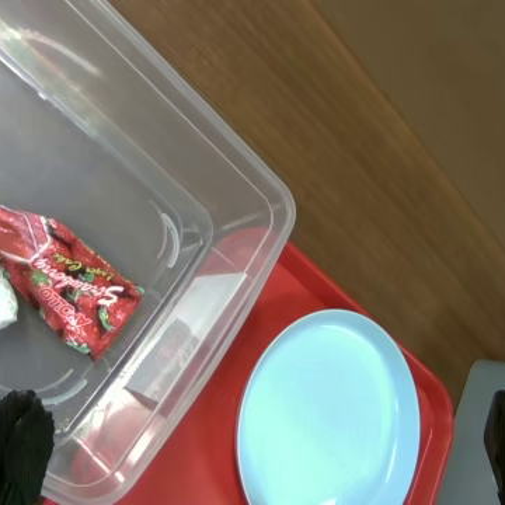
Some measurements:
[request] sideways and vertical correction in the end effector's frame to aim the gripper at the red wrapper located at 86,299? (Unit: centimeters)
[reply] left 11.0 and down 7.3
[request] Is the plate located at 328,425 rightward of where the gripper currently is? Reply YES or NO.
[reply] YES.
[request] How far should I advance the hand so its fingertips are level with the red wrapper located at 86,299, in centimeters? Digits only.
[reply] 16.4
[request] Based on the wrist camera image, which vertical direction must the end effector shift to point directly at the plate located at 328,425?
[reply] down
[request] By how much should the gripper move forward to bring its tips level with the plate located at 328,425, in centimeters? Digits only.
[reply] 20.2
